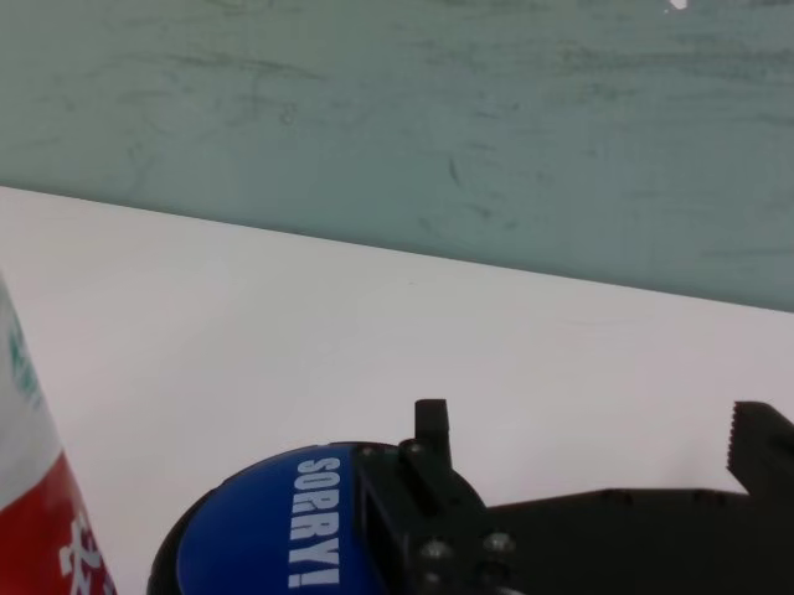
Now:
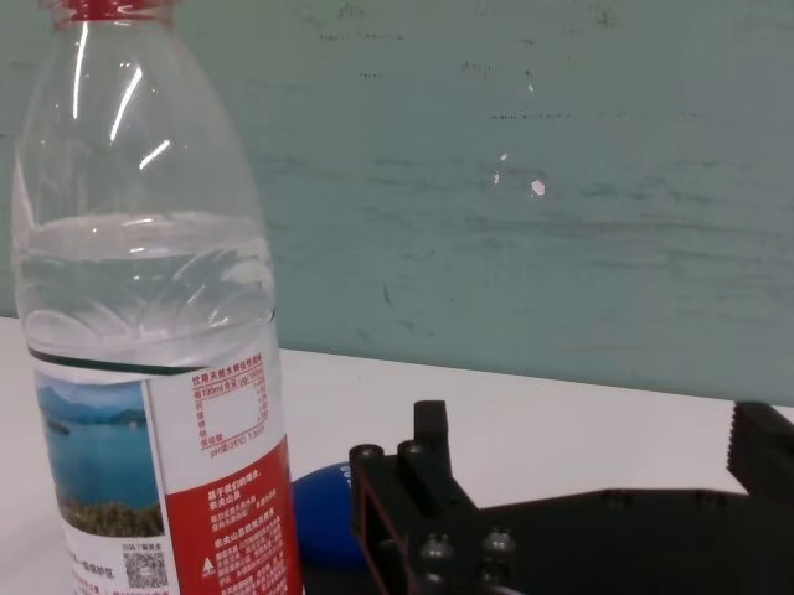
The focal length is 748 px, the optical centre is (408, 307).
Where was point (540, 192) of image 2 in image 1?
[680, 5]
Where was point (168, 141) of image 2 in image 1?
out of view
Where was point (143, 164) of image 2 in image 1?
out of view
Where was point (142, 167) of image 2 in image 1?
out of view
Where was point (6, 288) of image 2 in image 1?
[43, 160]
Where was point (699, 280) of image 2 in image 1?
out of view
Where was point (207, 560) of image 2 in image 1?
out of view
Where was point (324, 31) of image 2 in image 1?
out of view
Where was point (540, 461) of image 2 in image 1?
[645, 435]
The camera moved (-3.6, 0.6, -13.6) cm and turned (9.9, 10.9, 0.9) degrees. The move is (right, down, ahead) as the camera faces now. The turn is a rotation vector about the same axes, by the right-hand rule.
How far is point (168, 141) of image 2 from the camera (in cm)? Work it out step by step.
In image 1: out of view, so can't triangulate
Estimated depth ~ 18.2 cm
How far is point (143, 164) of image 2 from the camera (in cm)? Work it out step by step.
In image 1: out of view, so can't triangulate
Estimated depth ~ 17.9 cm
